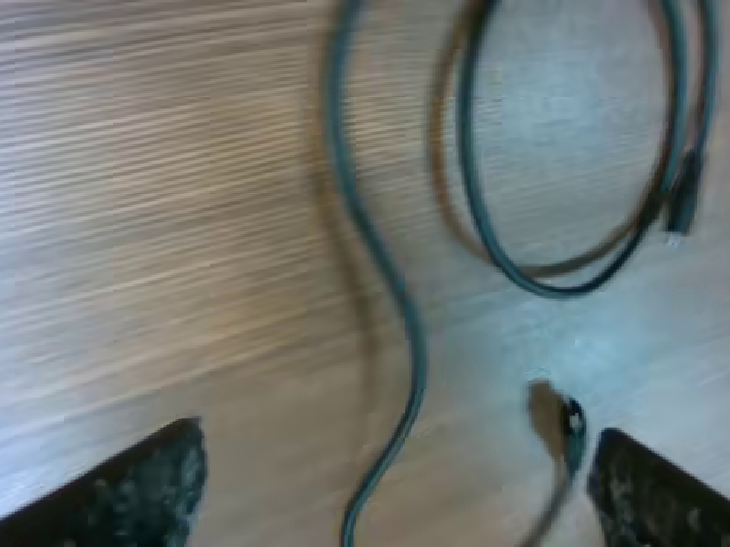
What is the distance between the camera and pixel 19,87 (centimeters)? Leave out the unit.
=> 14
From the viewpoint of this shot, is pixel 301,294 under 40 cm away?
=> Yes
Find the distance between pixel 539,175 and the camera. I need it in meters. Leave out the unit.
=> 0.20
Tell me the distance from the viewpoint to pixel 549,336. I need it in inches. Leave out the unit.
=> 9
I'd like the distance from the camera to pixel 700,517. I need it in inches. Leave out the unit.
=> 2
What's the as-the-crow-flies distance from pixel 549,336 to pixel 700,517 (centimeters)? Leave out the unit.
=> 18
